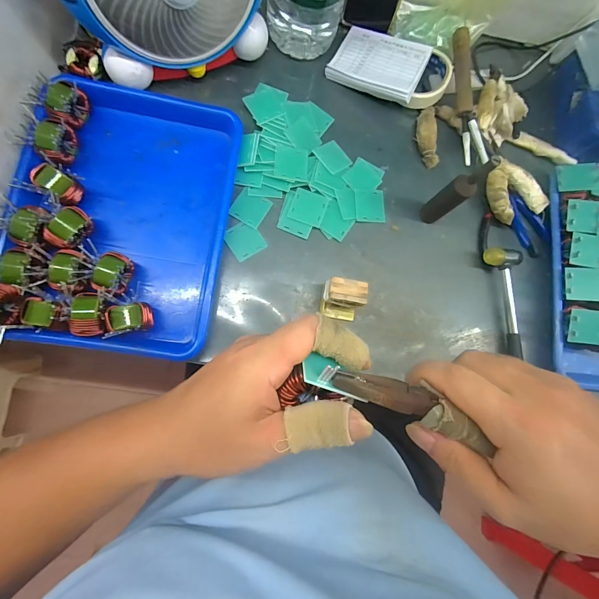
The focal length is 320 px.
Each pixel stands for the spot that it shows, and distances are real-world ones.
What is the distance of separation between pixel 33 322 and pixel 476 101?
65.7 cm

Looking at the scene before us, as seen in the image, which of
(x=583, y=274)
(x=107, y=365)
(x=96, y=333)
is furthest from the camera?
(x=107, y=365)

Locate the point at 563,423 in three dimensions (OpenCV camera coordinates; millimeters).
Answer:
(143, 67, 175)

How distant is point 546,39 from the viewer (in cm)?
52.1

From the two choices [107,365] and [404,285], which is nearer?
[404,285]

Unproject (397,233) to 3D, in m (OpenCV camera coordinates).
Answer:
(0.141, -0.095, 0.468)

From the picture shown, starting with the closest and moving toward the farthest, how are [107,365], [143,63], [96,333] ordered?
[96,333] < [143,63] < [107,365]

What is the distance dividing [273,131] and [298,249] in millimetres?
167

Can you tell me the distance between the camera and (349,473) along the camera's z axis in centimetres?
30.0

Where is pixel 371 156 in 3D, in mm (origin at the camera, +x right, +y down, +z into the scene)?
(107, -213, 481)

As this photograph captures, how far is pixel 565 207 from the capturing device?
0.465 meters

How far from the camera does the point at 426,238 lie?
47.2 centimetres

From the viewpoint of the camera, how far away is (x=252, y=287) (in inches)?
17.00

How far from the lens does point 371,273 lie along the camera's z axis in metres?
0.456

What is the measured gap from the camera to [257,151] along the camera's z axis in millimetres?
438

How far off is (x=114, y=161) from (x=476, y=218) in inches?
20.50

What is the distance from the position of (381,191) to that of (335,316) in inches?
7.78

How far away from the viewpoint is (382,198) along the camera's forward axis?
1.544 ft

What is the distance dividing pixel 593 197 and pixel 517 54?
0.283 m

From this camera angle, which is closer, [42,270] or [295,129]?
[42,270]

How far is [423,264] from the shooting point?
46.6 centimetres

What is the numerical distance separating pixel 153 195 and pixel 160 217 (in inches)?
1.29

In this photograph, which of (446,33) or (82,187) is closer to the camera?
(82,187)
